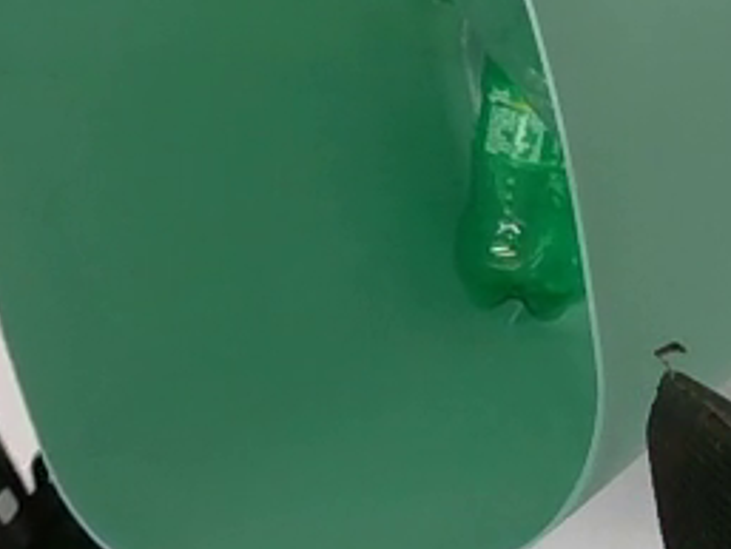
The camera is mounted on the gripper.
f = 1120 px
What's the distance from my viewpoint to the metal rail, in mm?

no metal rail in this image

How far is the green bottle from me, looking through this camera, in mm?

463 mm

